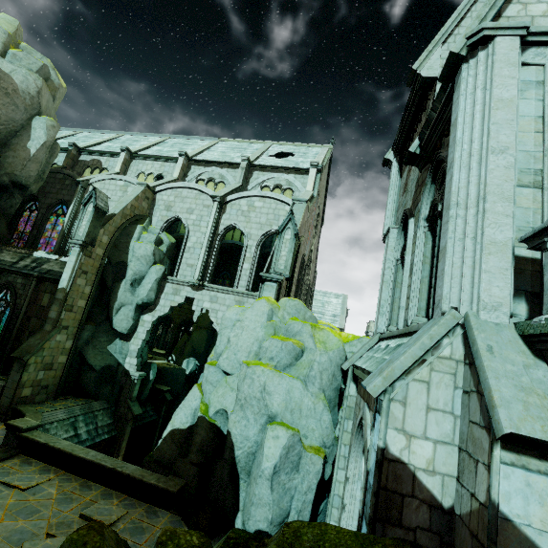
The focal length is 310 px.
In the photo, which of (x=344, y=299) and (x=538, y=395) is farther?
(x=344, y=299)

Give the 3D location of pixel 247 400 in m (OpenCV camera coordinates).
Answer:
(-1.00, 4.58, 11.23)

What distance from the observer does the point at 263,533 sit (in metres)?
9.40

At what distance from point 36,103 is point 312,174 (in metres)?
20.8

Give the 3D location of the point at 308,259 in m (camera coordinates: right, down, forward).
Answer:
(2.90, -1.27, 26.48)

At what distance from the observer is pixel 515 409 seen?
140 inches

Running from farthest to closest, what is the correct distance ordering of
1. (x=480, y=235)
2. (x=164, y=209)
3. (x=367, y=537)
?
1. (x=164, y=209)
2. (x=480, y=235)
3. (x=367, y=537)

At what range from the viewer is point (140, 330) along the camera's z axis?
66.4 feet

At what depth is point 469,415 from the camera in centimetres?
431

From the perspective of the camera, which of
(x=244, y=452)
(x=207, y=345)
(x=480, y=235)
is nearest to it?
(x=480, y=235)

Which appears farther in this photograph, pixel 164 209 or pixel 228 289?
pixel 164 209

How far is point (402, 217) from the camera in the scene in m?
11.2

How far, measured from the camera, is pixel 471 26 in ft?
19.5

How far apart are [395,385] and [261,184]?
23026 millimetres

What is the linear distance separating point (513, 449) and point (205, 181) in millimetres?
26603

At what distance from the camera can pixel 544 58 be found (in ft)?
18.3

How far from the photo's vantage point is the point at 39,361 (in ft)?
52.2

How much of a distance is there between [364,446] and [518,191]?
19.9 ft

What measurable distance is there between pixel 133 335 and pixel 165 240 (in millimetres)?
6917

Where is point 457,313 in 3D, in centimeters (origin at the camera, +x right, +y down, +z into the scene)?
(279, 59, 480)

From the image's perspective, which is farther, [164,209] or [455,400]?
[164,209]

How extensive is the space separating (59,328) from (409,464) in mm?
18566

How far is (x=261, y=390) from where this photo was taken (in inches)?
426
